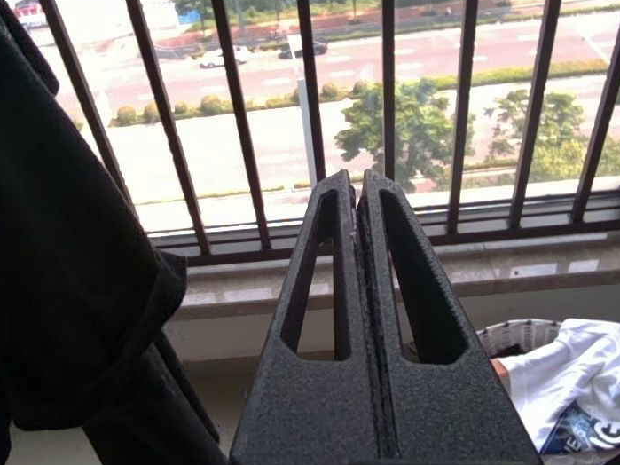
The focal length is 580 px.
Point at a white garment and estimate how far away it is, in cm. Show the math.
Location: (581, 394)
Opposite edges: (559, 330), (614, 455)
Span in pixels = sqrt((614 - 559)^2 + (455 - 330)^2) = 137 px
Physical span ≈ 20.9 cm
Depth = focal length * physical span / span in pixels = 580 * 20.9 / 137 = 88.5 cm
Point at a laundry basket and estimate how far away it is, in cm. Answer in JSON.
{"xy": [526, 334], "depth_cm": 102.0}
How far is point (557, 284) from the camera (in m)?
1.18
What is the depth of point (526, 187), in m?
1.19
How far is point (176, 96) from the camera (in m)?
1.04
